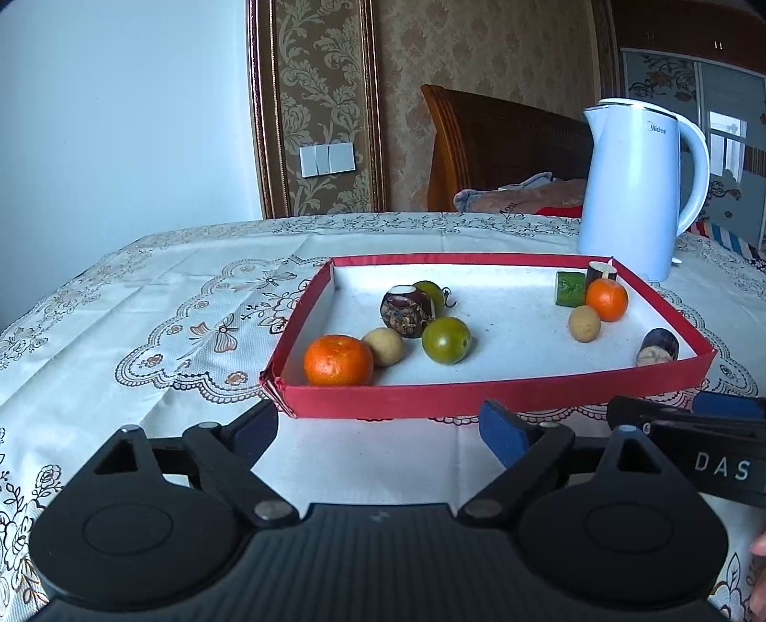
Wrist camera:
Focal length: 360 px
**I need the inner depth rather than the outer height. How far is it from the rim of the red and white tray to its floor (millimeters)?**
31mm

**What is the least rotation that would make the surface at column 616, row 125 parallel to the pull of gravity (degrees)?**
0°

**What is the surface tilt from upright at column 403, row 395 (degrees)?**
6°

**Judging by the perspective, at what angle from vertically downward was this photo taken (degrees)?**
61°

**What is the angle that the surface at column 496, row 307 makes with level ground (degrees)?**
2°

